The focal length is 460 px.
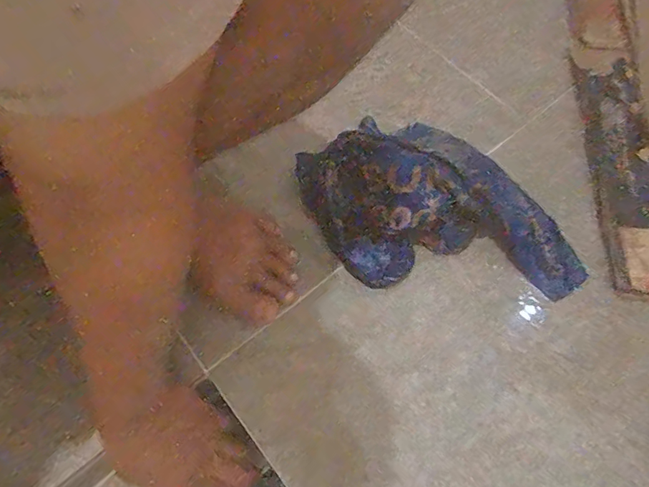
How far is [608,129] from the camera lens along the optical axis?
0.603 meters

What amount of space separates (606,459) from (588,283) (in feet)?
0.596

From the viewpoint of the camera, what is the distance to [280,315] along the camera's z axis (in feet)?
1.629

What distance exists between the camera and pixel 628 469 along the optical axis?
42.7cm

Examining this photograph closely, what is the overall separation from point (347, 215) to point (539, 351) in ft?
0.824

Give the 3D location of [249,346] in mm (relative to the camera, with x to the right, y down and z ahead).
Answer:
(-78, 108, 488)

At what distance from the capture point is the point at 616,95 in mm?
610

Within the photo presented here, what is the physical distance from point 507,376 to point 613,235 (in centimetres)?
22.1

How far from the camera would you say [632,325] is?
1.580 ft

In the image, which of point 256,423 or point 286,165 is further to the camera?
point 286,165

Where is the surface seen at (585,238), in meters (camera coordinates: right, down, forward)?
(0.308, -0.006, 0.530)

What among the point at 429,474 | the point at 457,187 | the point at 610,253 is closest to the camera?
the point at 429,474

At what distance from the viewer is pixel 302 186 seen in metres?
0.539

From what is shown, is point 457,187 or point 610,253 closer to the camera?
point 457,187

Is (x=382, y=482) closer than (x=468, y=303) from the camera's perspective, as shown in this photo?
Yes

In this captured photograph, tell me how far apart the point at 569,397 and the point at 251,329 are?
0.334 meters

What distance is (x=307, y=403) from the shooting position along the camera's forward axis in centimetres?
47.1

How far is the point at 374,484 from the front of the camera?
431 millimetres

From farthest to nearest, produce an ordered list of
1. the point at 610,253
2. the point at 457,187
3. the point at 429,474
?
1. the point at 610,253
2. the point at 457,187
3. the point at 429,474

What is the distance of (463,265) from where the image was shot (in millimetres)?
518

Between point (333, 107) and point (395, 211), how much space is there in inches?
8.16

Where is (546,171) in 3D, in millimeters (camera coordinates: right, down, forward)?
(283, -92, 576)

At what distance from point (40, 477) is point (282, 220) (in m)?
0.327
